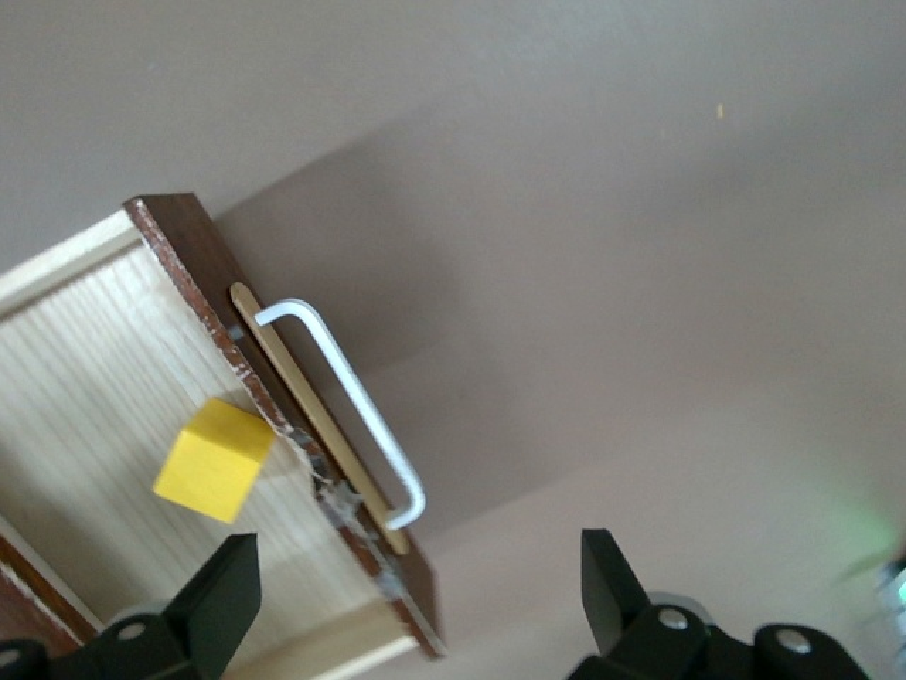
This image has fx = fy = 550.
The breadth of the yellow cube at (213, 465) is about 4.8 cm.
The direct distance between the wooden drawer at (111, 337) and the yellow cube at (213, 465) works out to 10.7 cm.
